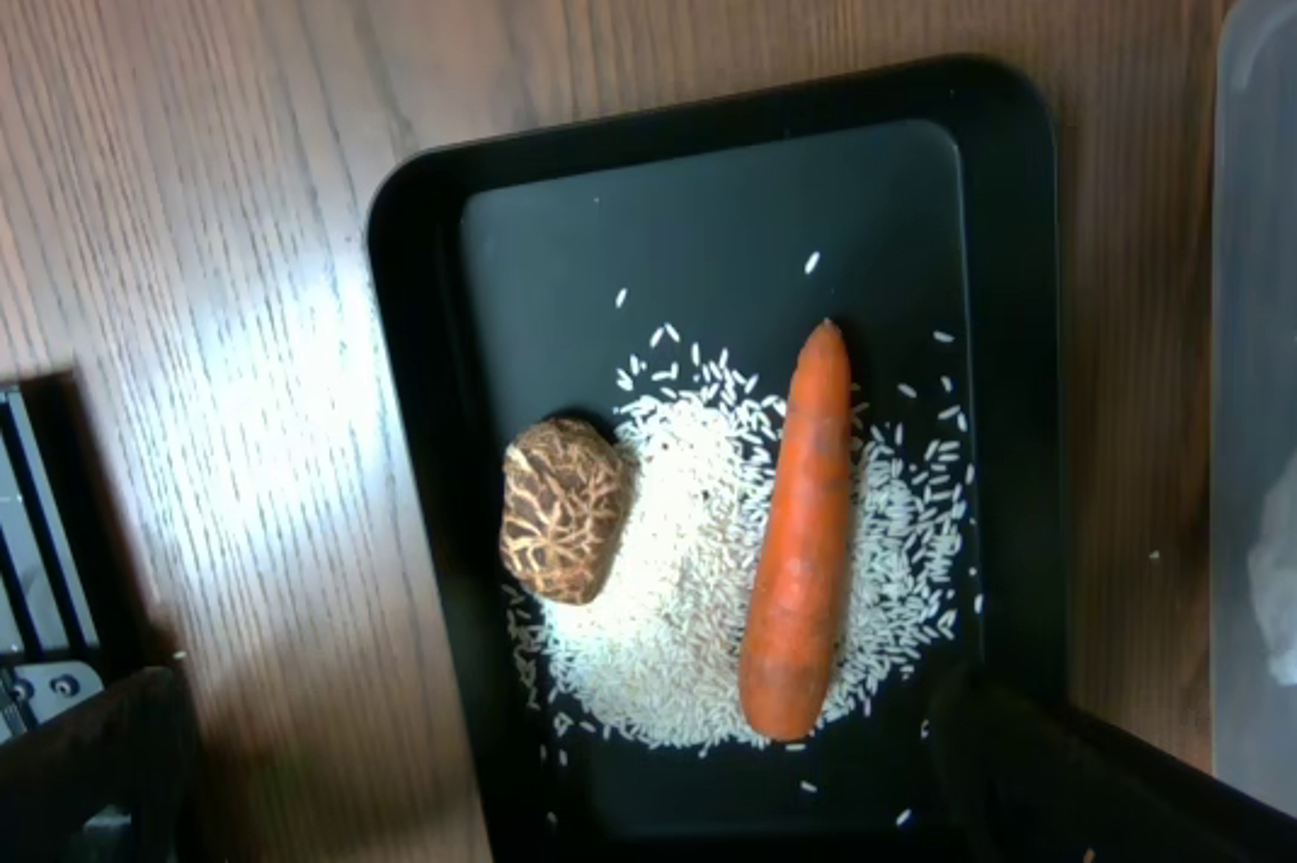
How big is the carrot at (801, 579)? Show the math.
Real span ≈ 12.9 cm
Opposite edges: (772, 738), (845, 347)
Apparent span = sqrt((845 - 772)^2 + (738 - 347)^2) = 398 px
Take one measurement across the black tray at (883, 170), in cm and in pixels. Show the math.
Real span ≈ 18.8 cm
Opposite edges: (432, 549), (1057, 437)
Apparent span = sqrt((1057 - 432)^2 + (549 - 437)^2) = 635 px
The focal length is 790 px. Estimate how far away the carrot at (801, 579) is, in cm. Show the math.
Depth = focal length * real span / apparent span = 790 * 12.9 / 398 = 25.6 cm
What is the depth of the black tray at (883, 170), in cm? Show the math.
Depth = focal length * real span / apparent span = 790 * 18.8 / 635 = 23.4 cm
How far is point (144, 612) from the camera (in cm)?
31.9
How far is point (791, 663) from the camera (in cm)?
25.0
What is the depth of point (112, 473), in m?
0.30
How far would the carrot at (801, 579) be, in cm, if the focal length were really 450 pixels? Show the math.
Depth = focal length * real span / apparent span = 450 * 12.9 / 398 = 14.6 cm
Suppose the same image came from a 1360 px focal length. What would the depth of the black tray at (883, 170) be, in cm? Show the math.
Depth = focal length * real span / apparent span = 1360 * 18.8 / 635 = 40.3 cm
